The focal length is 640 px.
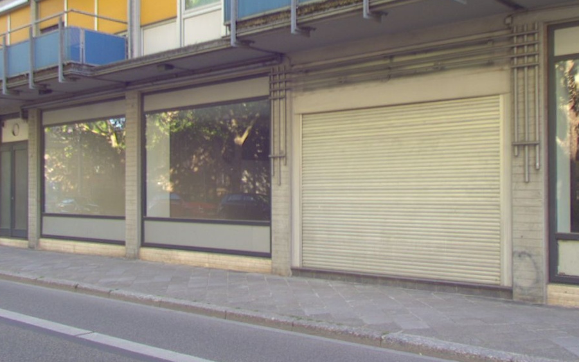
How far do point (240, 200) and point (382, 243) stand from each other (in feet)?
39.5

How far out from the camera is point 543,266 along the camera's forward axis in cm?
793

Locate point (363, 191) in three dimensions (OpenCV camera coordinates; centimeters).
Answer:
(110, 16, 971)

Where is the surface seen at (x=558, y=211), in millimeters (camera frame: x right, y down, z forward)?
(3237, 364, 7908)

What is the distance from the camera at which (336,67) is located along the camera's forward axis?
998cm

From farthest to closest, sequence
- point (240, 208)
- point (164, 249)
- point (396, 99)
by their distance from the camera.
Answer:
1. point (240, 208)
2. point (164, 249)
3. point (396, 99)

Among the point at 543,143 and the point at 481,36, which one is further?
the point at 481,36

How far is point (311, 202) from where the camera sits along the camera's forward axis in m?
10.3

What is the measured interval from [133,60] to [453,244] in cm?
760

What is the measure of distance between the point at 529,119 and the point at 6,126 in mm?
13650

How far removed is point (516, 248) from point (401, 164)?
197 centimetres

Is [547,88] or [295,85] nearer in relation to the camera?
[547,88]

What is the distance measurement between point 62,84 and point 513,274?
9.29 metres

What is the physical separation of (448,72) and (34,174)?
10867 mm

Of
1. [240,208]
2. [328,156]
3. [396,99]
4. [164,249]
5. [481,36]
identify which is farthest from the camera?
[240,208]

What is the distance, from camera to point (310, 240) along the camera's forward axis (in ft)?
33.6

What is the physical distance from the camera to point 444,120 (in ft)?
29.2

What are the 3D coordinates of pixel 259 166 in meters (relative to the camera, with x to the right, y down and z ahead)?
(-1.03, -0.47, 21.88)

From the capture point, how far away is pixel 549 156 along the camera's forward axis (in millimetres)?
7944

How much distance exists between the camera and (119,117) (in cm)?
1346

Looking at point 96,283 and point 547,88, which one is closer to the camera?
point 547,88

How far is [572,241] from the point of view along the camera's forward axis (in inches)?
309

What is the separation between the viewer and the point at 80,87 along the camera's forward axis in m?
13.4
